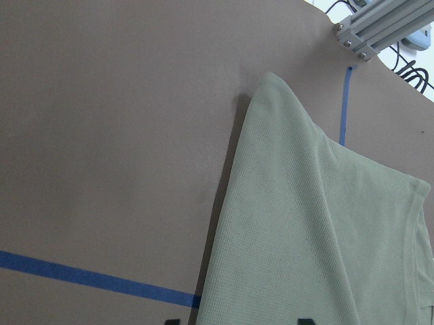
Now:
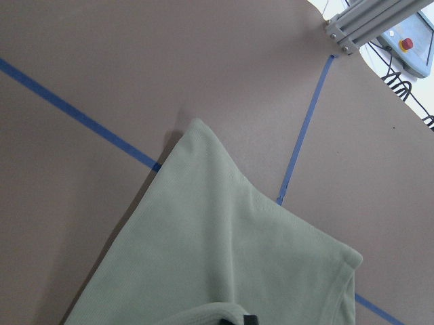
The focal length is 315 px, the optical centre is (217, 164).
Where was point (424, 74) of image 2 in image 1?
[425, 46]
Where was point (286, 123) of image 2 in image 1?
[322, 174]
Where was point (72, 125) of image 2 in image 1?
[70, 292]
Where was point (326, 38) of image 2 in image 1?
[340, 48]
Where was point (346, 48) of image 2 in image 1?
[364, 54]
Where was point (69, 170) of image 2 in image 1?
out of view
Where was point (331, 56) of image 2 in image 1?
[349, 68]
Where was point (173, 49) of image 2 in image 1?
[175, 125]
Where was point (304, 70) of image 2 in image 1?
[326, 97]
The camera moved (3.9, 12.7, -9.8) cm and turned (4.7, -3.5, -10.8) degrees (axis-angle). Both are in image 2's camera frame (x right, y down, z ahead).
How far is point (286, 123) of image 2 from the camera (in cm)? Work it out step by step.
Match in image 1: (322, 174)
Lens distortion: small
Without the rotation = (322, 174) rotated by (-4.7, 3.5, 10.8) degrees = (338, 222)
Shift in y = 222 - 123 = 99 px
Pixels from centre = 222 - 164 = 58 px
Depth = (focal length · move down - pixels from centre · move ahead) / shift = (315 · 12.7 - 58 · (-9.8)) / 99 = (4000.5 - (-568.4)) / 99 = 4568.9 / 99 = 46.2 cm
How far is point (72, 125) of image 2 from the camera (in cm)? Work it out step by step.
Match in image 1: (70, 292)
Lens distortion: small
Without the rotation = (70, 292) rotated by (-4.7, 3.5, 10.8) degrees = (65, 290)
Shift in y = 290 - 125 = 165 px
Pixels from centre = 290 - 164 = 126 px
Depth = (focal length · move down - pixels from centre · move ahead) / shift = (315 · 12.7 - 126 · (-9.8)) / 165 = (4000.5 - (-1234.8)) / 165 = 5235.3 / 165 = 31.7 cm
